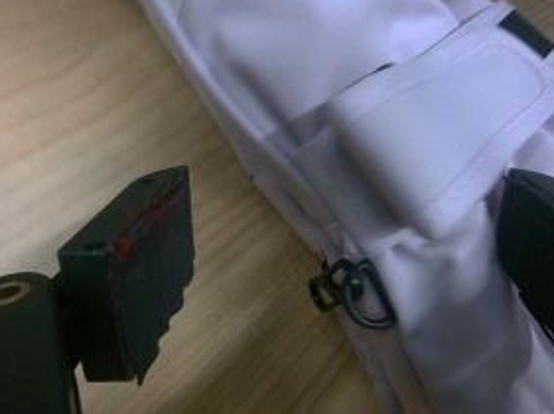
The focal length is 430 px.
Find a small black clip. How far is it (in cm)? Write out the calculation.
Position in the image: (347, 292)
Edges: (335, 264), (362, 325)
Span in the image = sqrt((362 - 335)^2 + (325 - 264)^2) = 67 px
Actual span: about 1.4 cm
Distance from the camera = focal length * actual span / span in the image = 430 * 1.4 / 67 = 9.0 cm
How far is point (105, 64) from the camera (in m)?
0.135
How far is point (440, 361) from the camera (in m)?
0.090
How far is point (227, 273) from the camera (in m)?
0.120
